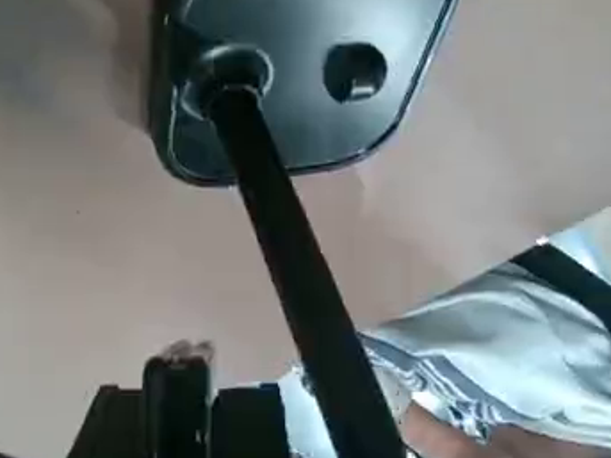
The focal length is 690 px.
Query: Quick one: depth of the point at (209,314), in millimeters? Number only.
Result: 494
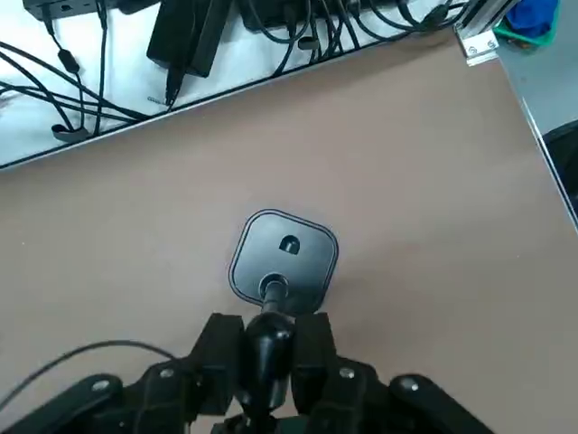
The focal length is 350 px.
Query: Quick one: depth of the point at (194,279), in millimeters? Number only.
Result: 452
